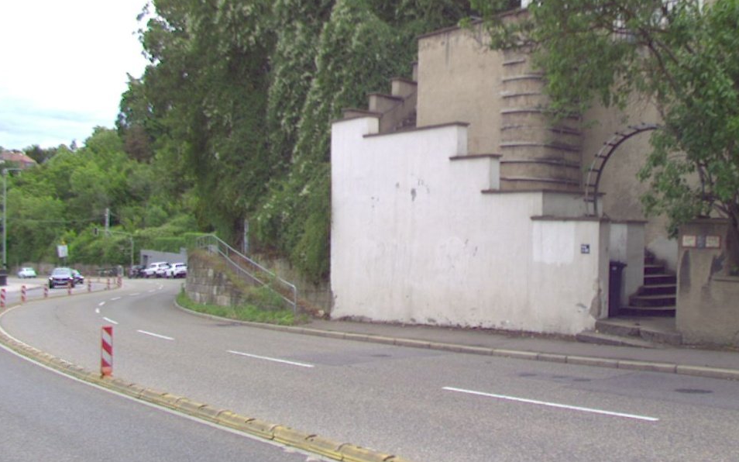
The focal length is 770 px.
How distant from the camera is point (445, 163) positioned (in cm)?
1695

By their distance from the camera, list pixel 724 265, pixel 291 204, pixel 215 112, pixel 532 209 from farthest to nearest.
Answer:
pixel 215 112, pixel 291 204, pixel 532 209, pixel 724 265

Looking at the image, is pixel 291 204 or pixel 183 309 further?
pixel 183 309

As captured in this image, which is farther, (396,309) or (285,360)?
(396,309)

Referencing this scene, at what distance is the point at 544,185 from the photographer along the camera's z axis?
17.3 metres

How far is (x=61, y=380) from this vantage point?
1067 cm

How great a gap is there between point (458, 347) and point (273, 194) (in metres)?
16.0

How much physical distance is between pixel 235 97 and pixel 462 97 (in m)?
13.0

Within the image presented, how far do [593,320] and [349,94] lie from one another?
1345 centimetres

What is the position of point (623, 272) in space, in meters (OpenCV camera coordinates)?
(4.80, 0.76, 14.19)

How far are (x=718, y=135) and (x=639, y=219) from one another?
14.7ft

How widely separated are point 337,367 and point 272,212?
519 inches

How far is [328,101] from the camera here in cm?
2558

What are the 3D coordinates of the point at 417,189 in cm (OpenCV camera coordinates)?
(112, -93, 1777)

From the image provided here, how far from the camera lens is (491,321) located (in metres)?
15.6

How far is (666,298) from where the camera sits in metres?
14.4

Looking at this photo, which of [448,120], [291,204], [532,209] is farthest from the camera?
[291,204]

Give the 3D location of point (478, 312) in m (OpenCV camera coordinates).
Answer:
(2.30, 1.64, 15.96)

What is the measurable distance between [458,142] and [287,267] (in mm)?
10133

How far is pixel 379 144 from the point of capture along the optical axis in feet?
62.6

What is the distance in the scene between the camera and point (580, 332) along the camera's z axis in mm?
13702

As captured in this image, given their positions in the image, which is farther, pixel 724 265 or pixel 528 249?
pixel 528 249

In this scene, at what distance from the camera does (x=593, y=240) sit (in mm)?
13441
